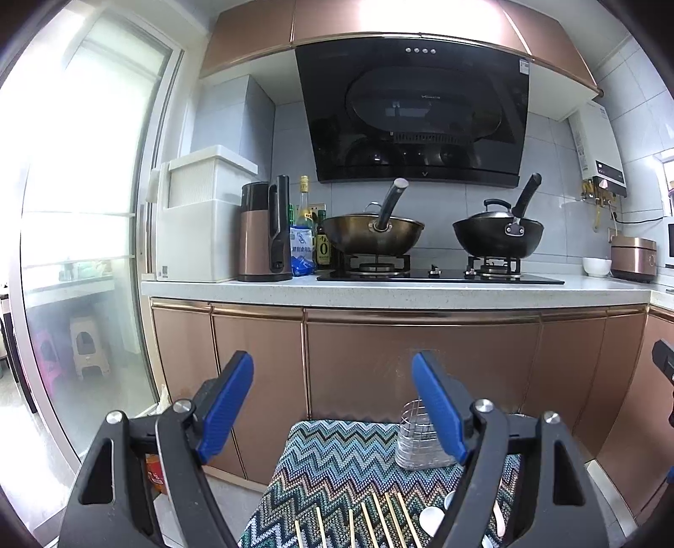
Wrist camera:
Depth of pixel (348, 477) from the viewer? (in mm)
389
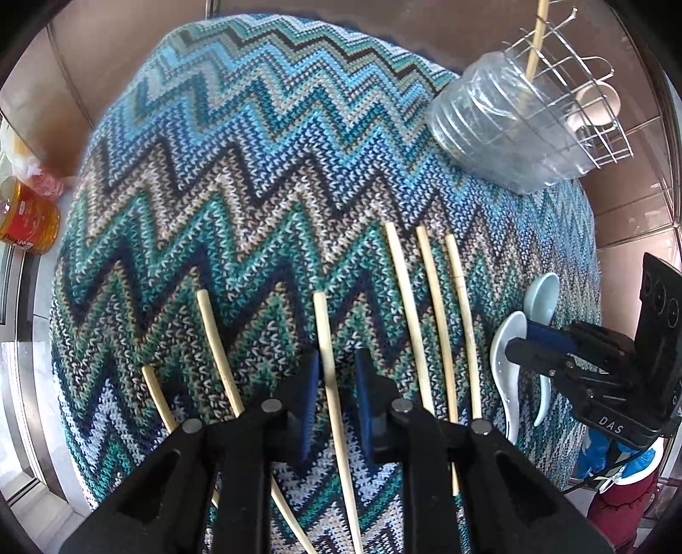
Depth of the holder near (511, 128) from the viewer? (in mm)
114
